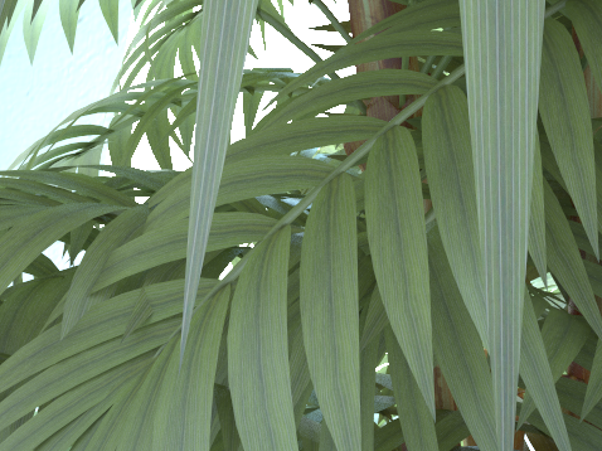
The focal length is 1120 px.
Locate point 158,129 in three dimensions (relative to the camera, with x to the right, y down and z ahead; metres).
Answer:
(-0.08, -0.06, 0.64)

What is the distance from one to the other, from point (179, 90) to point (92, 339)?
253 millimetres

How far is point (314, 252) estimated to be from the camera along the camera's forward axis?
0.98 feet

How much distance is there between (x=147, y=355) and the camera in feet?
0.99

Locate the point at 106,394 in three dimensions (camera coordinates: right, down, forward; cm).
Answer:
(-5, 4, 30)

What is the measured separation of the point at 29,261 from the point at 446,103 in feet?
0.43

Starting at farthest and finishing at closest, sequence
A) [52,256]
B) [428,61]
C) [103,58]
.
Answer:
[52,256] → [103,58] → [428,61]

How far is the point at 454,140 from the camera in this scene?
32 cm

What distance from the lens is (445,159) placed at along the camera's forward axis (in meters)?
0.32

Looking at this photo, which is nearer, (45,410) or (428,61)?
(45,410)

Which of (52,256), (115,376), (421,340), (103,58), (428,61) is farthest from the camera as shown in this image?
(52,256)

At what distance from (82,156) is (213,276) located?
9.2 inches

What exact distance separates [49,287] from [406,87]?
0.16 meters

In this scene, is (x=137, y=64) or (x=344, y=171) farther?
(x=137, y=64)

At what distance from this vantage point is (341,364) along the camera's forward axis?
27 cm

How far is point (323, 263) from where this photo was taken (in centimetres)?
29

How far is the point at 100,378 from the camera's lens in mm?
303

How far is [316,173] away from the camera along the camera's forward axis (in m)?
0.33

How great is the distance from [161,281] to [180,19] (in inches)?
16.4

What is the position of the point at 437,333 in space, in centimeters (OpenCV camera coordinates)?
(4, 3, 33)

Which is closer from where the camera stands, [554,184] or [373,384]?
[373,384]

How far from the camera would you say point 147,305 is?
31 centimetres

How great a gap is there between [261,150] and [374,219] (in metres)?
0.06
